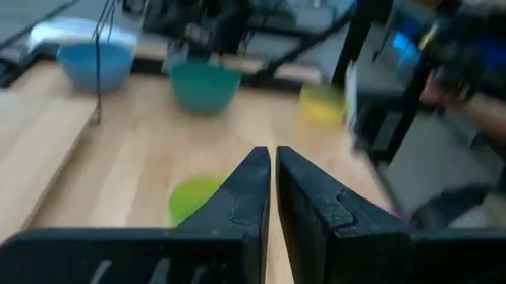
Quick sanity check: is the green bowl @ (193, 191) closer than 20 centimeters to the end effector tips? Write 1 for yes and 0 for no.
=> 0
